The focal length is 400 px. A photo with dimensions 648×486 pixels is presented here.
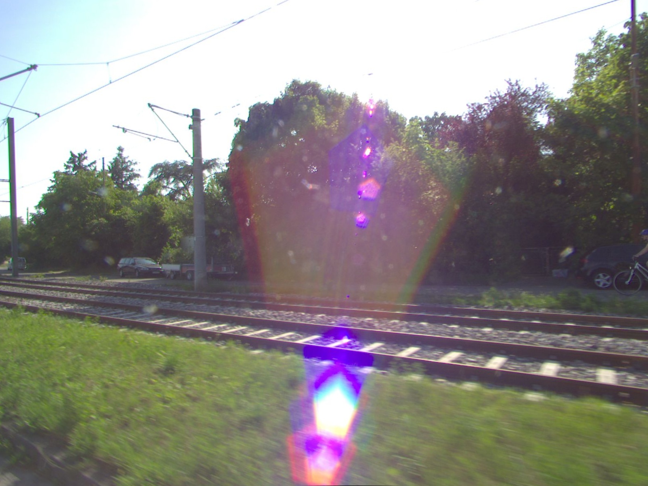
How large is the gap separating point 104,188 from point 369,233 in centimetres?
3989

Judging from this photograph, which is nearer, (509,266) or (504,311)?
(504,311)

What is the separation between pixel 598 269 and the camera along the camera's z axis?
12596 millimetres

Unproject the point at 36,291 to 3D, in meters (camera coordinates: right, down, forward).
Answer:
(-12.43, 2.03, 18.07)

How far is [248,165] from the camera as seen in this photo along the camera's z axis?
933 inches

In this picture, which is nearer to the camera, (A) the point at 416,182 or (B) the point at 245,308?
(B) the point at 245,308

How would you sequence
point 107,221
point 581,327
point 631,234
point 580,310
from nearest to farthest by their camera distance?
point 581,327, point 580,310, point 631,234, point 107,221

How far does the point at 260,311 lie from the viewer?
32.5 feet

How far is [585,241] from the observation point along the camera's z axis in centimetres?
1529

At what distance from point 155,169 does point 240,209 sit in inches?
1591

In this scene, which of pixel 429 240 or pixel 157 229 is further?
pixel 157 229

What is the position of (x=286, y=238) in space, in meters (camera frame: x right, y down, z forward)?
(-2.09, -0.24, 22.74)

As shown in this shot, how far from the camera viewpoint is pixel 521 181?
1860 centimetres

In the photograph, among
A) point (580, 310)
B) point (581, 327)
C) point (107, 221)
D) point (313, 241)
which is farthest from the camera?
point (107, 221)

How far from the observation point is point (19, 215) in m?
34.5

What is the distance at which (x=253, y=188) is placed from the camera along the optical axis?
2496cm

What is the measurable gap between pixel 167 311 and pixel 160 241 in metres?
24.9

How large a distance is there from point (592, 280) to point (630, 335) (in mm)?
7768

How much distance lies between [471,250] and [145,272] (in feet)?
71.9

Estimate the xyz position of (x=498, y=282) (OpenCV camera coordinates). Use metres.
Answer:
(7.18, 1.56, 15.90)

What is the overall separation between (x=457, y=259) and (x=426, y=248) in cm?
143

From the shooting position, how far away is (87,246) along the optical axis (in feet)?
135

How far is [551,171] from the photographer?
1619 centimetres
